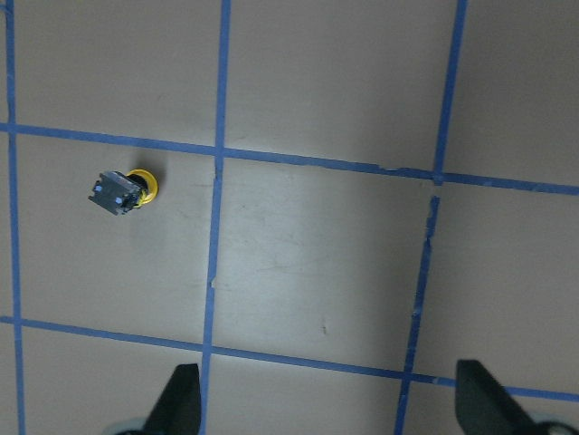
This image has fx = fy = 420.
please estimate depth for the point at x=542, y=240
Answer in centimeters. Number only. 45.7
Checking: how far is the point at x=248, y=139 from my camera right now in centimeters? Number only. 46.1
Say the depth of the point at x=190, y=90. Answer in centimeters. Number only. 45.6
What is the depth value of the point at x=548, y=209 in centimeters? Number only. 45.1
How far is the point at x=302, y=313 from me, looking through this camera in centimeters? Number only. 49.2
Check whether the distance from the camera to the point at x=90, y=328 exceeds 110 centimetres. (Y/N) N
